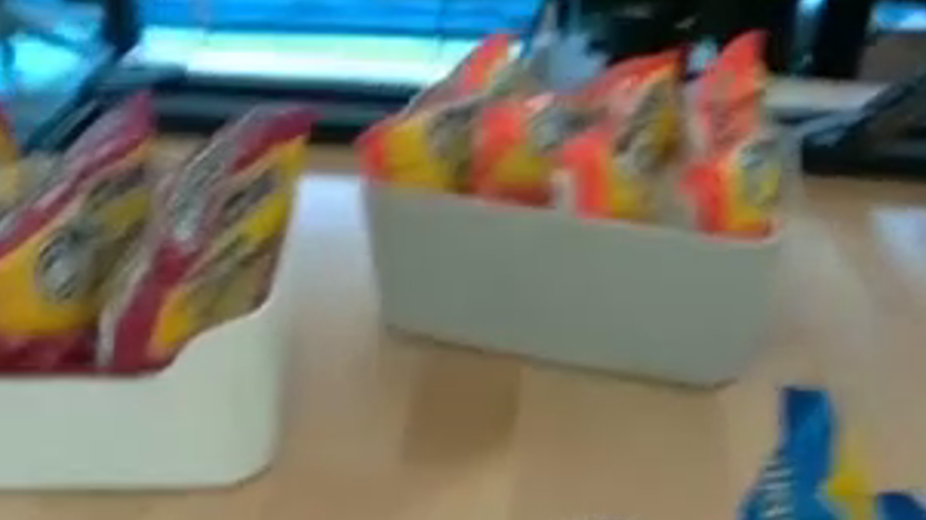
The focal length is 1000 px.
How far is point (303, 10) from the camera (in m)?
2.977
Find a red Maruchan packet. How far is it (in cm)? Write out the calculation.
Location: (192, 281)
Opposite edges: (163, 216), (272, 275)
Apparent size = √((272 − 163)² + (275 − 216)²) = 124 px
Real size ≈ 4.4 cm
Distance from the camera = focal length × real size ÷ apparent size = 1000 × 4.4 ÷ 124 = 35.5 cm
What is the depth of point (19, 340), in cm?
35.6
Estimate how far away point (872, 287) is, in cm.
54.6
